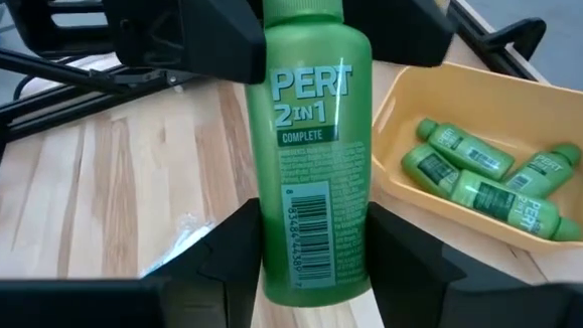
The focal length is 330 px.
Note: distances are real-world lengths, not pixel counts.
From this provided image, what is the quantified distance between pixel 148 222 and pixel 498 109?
0.423 m

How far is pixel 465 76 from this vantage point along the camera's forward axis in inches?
13.49

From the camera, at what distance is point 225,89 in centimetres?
50.3

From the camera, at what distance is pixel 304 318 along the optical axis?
32.0 centimetres

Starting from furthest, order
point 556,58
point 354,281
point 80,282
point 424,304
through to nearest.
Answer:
point 556,58, point 354,281, point 424,304, point 80,282

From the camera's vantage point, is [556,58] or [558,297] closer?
[558,297]

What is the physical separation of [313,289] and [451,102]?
34.5 centimetres

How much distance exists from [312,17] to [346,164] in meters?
0.040

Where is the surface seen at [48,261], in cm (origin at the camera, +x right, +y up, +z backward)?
(-30.4, -12.2, -40.1)

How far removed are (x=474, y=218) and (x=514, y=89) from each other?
138mm

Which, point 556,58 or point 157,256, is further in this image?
point 556,58

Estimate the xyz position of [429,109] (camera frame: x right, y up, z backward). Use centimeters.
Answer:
(16.2, 6.5, -38.9)

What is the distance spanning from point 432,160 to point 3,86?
8.715ft

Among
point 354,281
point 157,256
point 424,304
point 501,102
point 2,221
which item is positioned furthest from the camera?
point 2,221

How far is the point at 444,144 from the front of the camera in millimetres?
362

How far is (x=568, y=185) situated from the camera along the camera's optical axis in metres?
0.326

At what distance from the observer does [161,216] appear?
1.334 ft

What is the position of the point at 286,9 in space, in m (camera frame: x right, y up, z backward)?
(-0.001, 0.040, -0.085)

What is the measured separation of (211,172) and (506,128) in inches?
13.73

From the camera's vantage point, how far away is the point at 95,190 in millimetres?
445

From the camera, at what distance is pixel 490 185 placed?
301mm

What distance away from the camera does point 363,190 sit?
0.093 meters

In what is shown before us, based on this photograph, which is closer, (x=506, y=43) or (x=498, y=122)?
(x=498, y=122)
